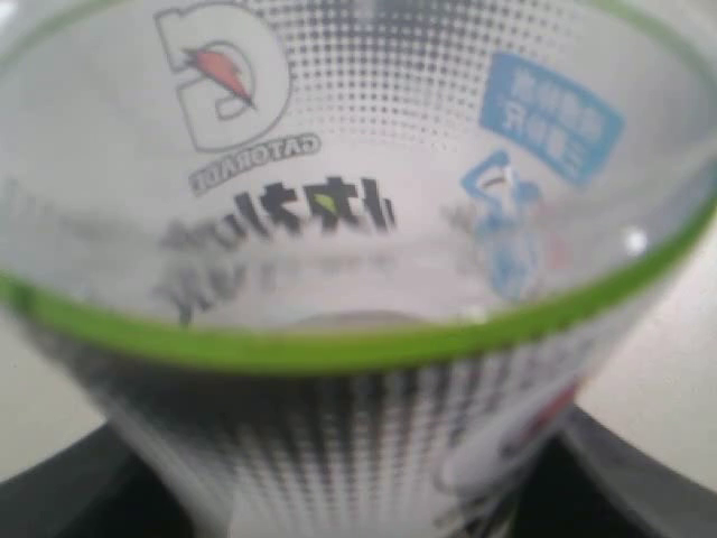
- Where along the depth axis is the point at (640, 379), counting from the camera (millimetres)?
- approx. 216 mm
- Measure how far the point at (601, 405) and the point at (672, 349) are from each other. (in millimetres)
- approx. 45 mm
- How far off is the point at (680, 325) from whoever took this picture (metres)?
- approx. 0.236 m
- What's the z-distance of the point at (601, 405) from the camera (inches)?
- approx. 8.2 in
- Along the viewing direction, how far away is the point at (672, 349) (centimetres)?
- approx. 22.6 cm
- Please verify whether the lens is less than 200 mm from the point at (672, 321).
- no
